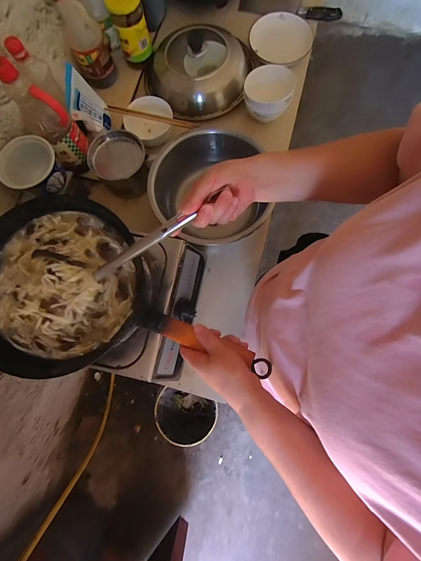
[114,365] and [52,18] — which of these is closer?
[114,365]

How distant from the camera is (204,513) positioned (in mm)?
1153

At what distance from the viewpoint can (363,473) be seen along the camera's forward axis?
0.649ft

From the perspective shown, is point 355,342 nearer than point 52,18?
Yes

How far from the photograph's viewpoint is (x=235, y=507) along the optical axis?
3.817 feet

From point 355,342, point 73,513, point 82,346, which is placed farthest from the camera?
point 73,513

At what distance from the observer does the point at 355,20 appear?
1.596m

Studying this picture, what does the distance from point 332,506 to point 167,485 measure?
47.28 inches

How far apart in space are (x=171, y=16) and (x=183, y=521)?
186.0 centimetres

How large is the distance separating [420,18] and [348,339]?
7.395 feet

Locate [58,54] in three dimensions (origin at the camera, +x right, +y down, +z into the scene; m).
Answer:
(-0.373, -0.557, 0.650)

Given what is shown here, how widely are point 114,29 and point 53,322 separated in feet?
2.501

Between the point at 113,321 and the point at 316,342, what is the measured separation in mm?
347

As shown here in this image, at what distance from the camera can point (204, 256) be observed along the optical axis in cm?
61.1

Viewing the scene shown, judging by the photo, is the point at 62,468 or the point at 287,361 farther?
the point at 62,468

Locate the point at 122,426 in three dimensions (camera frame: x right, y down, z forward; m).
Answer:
(-0.411, 0.678, 1.228)

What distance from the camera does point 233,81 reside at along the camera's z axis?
2.364ft

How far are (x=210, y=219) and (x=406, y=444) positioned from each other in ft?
0.940

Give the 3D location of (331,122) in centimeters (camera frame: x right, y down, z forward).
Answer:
(72.0, -94.2, 157.1)

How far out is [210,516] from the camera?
115.4cm

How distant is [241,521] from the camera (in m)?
1.149

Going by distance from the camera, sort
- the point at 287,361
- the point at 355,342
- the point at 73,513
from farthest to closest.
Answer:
the point at 73,513, the point at 287,361, the point at 355,342

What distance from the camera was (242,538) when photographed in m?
1.134
